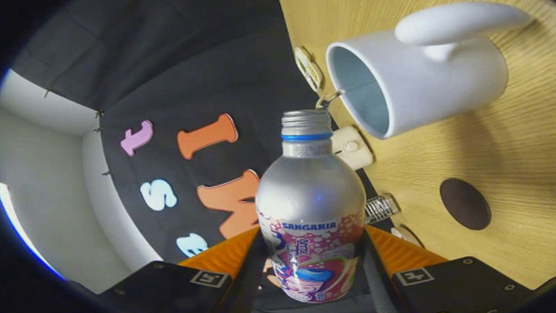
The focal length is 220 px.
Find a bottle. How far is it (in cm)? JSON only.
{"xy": [310, 199], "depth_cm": 9.4}
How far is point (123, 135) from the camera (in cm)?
87.0
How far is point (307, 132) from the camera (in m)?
0.102
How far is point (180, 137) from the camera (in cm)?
87.3
